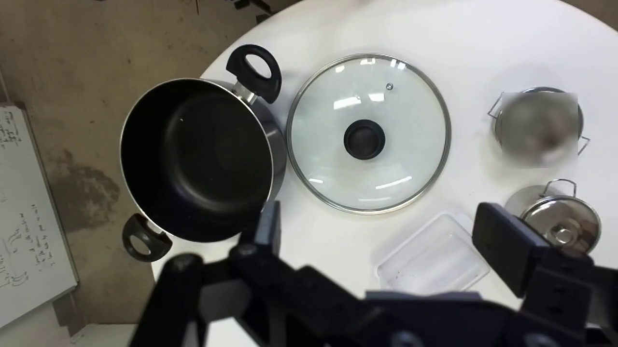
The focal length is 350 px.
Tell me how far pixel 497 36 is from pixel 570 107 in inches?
5.39

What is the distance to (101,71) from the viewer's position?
4.687 feet

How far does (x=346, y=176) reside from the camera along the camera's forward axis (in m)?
0.58

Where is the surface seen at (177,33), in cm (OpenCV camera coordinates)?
(-49.2, -52.9, 131.5)

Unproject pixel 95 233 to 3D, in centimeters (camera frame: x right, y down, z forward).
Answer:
(-98.8, 26.9, 162.9)

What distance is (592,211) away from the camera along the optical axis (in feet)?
1.41

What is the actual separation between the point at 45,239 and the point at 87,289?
32.0 centimetres

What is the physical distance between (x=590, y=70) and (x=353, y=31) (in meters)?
0.32

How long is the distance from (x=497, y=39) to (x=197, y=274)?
0.53 meters

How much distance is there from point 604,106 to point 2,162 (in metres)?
1.90

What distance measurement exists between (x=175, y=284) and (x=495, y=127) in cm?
49.4

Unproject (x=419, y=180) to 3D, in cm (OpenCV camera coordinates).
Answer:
(16.9, 0.8, 54.9)

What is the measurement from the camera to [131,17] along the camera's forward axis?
4.392ft

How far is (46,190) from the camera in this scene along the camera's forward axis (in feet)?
5.26

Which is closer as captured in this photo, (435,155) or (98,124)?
(435,155)

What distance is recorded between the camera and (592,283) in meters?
0.11

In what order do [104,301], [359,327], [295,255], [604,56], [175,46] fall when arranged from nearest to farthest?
1. [359,327]
2. [604,56]
3. [295,255]
4. [175,46]
5. [104,301]

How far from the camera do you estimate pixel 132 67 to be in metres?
1.39

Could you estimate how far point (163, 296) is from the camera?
93 millimetres

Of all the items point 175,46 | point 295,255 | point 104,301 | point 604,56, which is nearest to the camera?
point 604,56

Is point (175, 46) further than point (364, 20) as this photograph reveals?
Yes

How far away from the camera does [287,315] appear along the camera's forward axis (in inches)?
3.66
